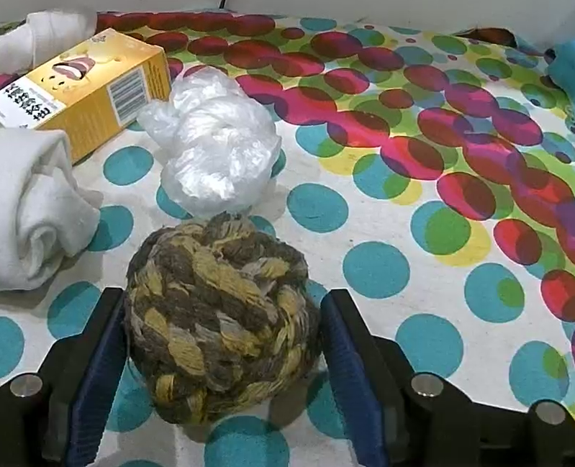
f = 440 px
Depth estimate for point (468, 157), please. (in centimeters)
19.1cm
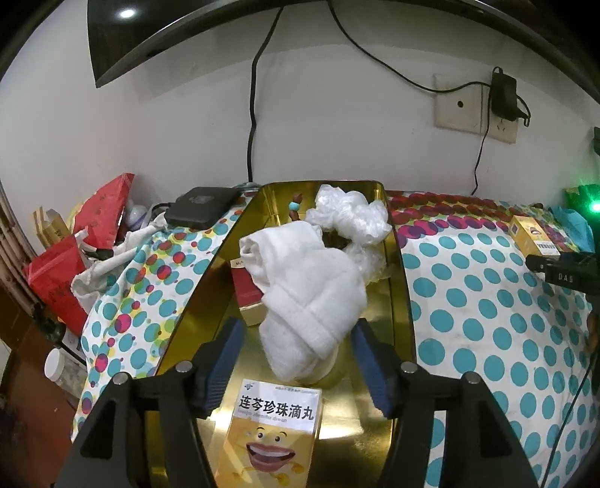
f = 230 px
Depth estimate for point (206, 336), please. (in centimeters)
17.3cm
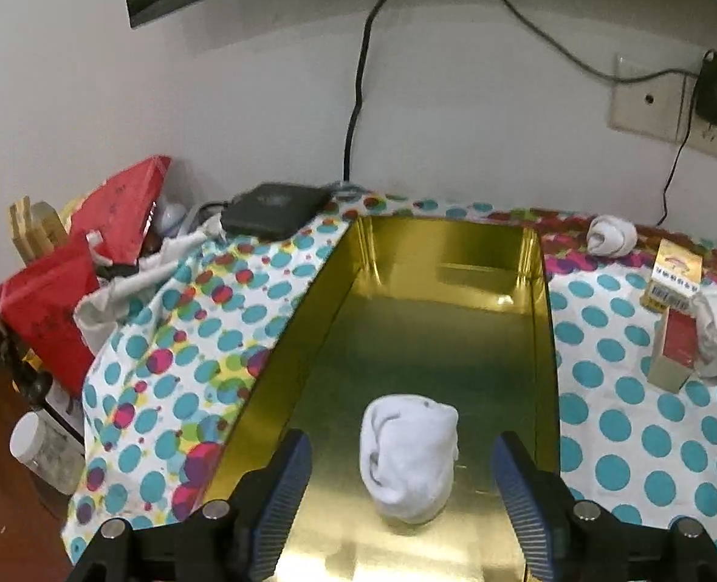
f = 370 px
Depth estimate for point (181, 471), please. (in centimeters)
20.9cm
